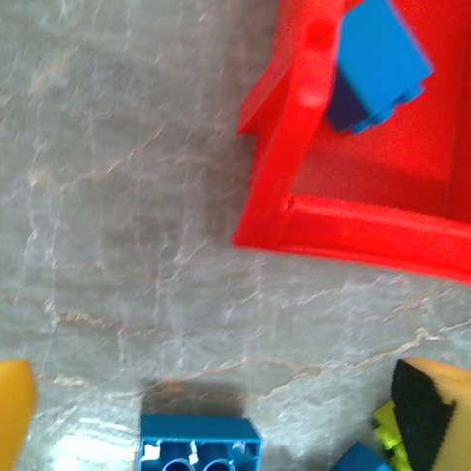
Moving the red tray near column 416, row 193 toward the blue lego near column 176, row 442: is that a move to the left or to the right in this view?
Left

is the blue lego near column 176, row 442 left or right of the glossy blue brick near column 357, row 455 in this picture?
Left

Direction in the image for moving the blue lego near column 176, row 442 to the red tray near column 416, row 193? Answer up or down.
Up

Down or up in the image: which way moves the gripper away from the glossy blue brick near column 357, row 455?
Up

